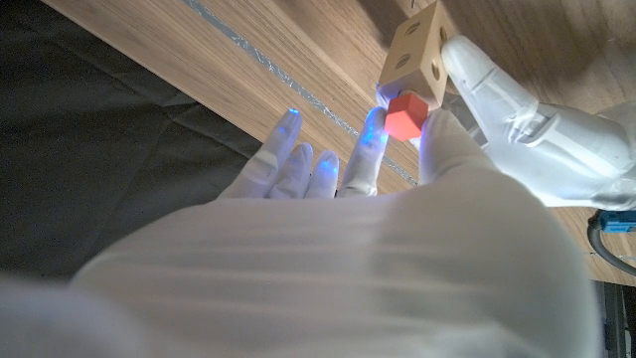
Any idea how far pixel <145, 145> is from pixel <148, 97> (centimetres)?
9.1 cm

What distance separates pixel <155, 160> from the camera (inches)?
17.6 in

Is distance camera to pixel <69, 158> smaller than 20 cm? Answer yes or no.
no

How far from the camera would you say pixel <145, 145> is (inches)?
17.4 in

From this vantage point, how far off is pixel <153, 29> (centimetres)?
33.4 cm

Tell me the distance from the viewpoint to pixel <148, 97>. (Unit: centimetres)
44.9 cm

